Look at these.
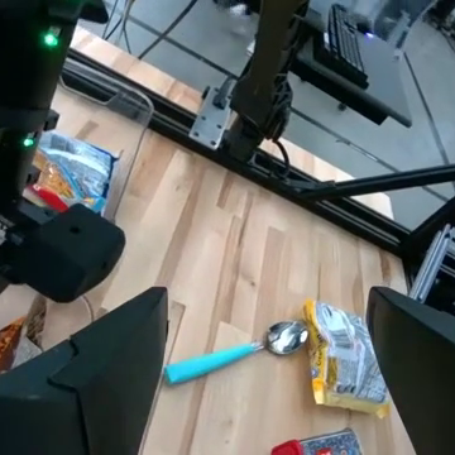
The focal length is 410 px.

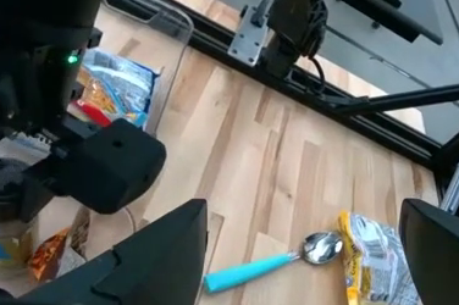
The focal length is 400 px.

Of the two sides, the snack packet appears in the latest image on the right.
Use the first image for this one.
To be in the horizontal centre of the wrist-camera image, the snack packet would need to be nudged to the left.
